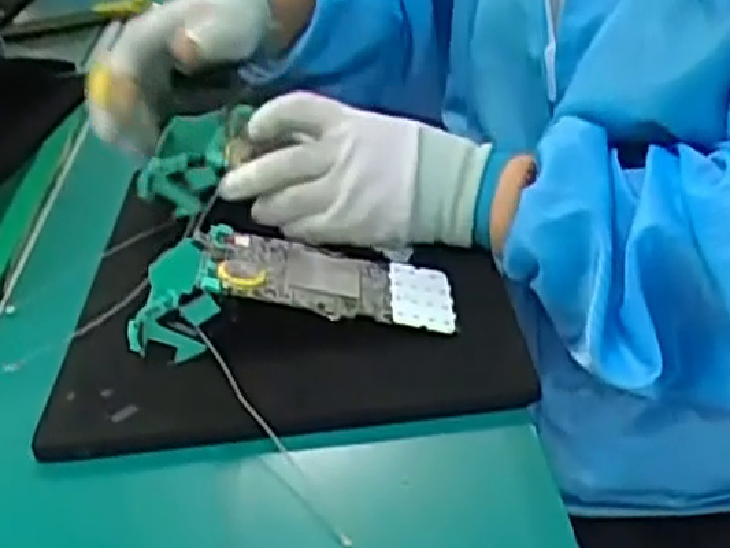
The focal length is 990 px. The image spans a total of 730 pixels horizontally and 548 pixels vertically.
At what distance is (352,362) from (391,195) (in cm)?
10.8

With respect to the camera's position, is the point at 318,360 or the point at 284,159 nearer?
the point at 318,360

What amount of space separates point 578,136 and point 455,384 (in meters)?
0.157

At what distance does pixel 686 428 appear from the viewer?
1.877 feet

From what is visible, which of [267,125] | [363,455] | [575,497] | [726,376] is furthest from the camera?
[575,497]

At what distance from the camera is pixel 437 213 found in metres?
0.649

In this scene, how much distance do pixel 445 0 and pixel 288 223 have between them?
0.928ft

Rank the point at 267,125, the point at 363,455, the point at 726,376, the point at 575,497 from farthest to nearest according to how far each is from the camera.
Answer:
the point at 575,497 → the point at 267,125 → the point at 726,376 → the point at 363,455

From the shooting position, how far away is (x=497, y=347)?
0.509 metres

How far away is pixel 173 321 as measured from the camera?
0.513 metres

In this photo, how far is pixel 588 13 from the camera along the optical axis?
1.897 ft

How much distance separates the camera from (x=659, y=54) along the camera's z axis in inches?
20.94

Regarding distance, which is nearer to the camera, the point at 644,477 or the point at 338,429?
the point at 338,429

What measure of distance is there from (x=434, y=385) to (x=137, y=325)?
158 millimetres

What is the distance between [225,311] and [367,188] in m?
0.105

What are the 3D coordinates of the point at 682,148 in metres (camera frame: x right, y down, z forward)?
(0.170, -0.067, 0.538)

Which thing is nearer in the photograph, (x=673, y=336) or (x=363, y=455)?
(x=363, y=455)

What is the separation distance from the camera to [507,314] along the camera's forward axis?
21.44 inches

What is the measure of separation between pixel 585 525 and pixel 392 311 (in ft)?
0.688

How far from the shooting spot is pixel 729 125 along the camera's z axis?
53.4 centimetres

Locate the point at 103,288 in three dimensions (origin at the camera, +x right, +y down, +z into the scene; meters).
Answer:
(-0.171, 0.009, 0.640)

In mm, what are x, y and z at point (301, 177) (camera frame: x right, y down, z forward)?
(-36, -55, 559)

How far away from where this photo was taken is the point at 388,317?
51.8 centimetres
